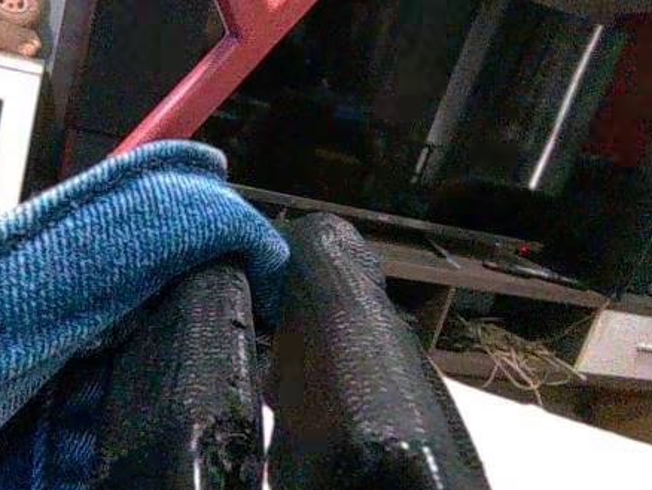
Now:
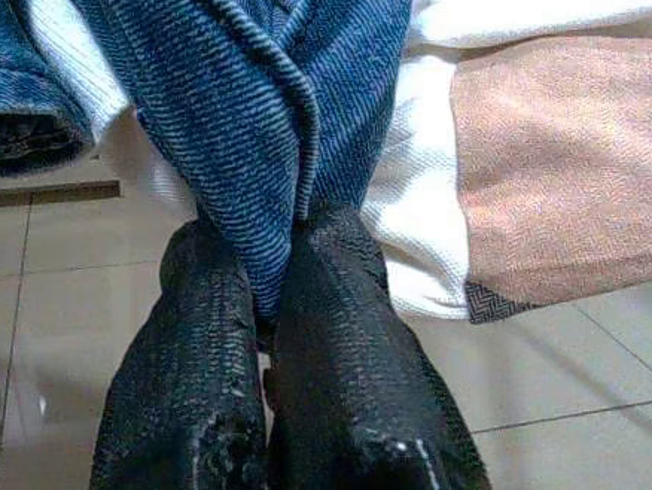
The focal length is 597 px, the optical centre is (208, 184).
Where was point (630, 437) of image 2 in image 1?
out of view
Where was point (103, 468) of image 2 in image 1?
on the gripper
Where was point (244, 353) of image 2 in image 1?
on the gripper
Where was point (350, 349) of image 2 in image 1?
on the gripper
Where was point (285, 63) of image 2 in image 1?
moved
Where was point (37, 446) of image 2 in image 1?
out of view
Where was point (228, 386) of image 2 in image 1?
on the gripper
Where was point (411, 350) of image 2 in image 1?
on the gripper
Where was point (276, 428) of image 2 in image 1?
on the gripper
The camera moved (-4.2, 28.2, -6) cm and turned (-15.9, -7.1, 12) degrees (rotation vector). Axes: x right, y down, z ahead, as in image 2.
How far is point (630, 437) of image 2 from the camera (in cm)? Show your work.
In image 1: out of view, so can't triangulate
Depth ≈ 89.4 cm
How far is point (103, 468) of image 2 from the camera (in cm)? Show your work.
In image 1: it moves with the camera, so can't triangulate
Depth ≈ 6.1 cm
